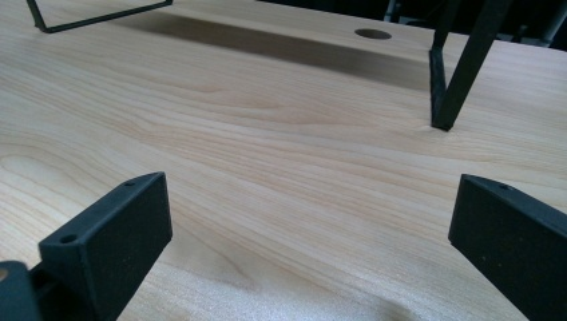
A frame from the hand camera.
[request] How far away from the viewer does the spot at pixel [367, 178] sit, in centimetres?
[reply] 24 cm
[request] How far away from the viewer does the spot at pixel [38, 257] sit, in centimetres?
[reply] 16 cm
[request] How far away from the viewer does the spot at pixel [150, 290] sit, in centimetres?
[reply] 15 cm
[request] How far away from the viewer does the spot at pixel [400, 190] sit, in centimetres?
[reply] 23 cm
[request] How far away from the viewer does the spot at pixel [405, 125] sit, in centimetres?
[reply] 31 cm
